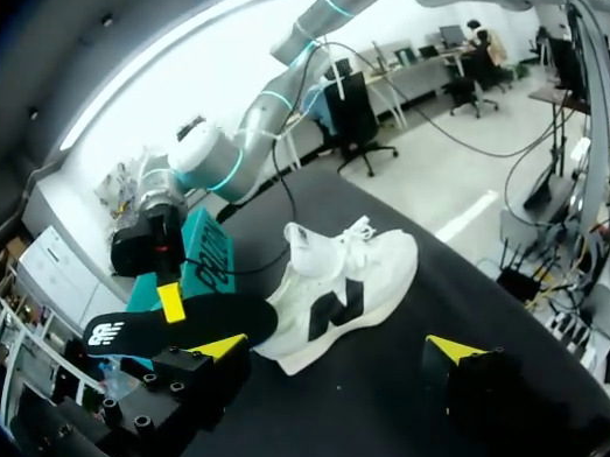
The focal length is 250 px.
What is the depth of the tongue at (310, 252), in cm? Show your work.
Real span ≈ 5.5 cm
Edge pixels: (302, 275), (318, 235)
Apparent span = sqrt((318 - 302)^2 + (275 - 235)^2) = 43 px
Distance = focal length * real span / apparent span = 250 * 5.5 / 43 = 32.0 cm
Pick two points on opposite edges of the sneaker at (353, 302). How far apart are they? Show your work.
Real span ≈ 16.3 cm
Edge pixels: (282, 284), (392, 312)
Apparent span = sqrt((392 - 282)^2 + (312 - 284)^2) = 114 px
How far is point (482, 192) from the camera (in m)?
1.494
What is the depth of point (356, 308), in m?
0.323
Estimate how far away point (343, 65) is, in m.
1.635
